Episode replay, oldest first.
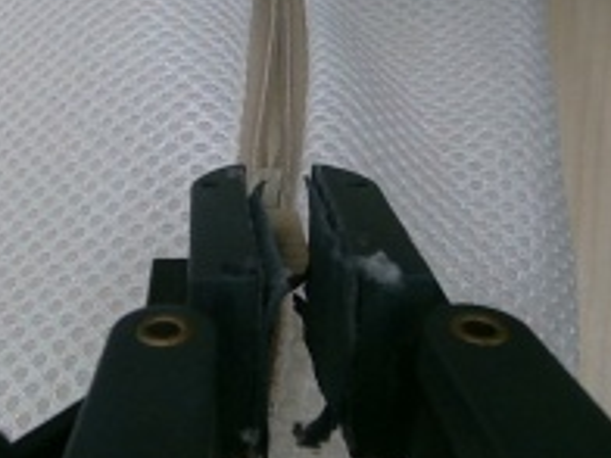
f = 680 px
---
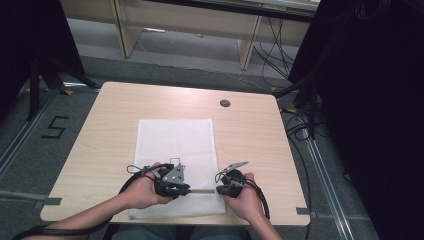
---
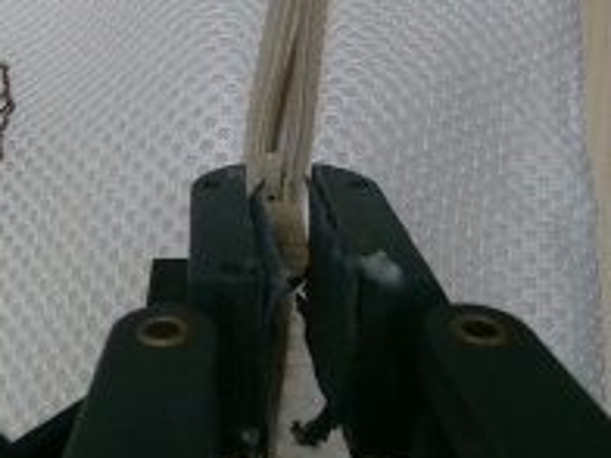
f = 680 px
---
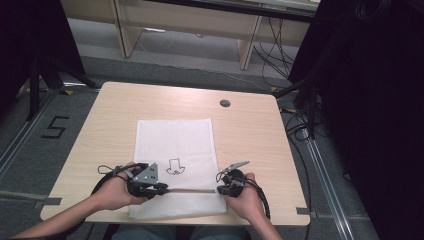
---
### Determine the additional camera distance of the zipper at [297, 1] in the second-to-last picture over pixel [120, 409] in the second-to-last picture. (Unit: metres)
The zipper at [297, 1] in the second-to-last picture is 0.116 m farther back.

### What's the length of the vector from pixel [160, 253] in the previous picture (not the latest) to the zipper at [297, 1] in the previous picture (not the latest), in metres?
It comes to 0.079 m.

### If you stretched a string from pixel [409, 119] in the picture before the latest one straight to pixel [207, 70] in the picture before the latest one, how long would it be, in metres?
approx 0.052 m

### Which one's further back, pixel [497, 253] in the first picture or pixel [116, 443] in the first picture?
Pixel [497, 253] in the first picture, I'd say.

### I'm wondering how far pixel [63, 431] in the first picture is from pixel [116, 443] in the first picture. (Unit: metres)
It comes to 0.013 m.

